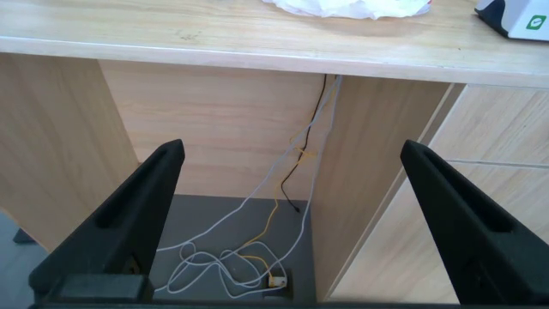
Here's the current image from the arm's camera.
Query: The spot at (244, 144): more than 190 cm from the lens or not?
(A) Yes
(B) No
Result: (B)
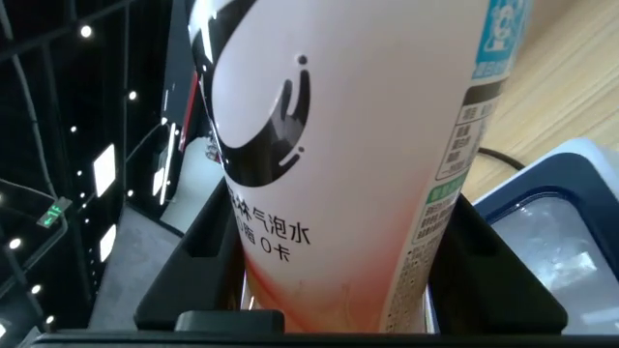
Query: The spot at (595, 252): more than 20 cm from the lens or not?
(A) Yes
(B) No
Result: (B)
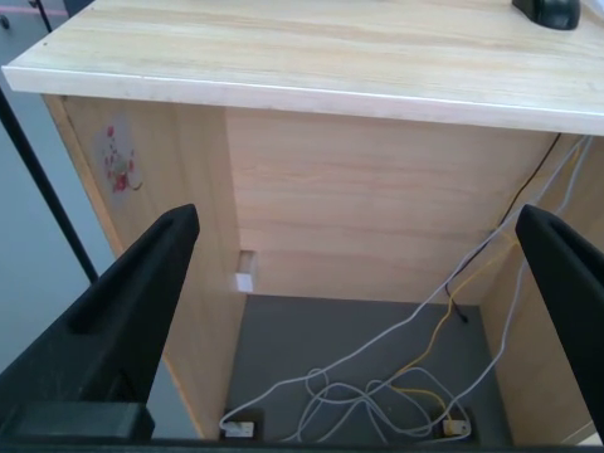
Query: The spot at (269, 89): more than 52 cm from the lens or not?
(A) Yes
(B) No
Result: (B)
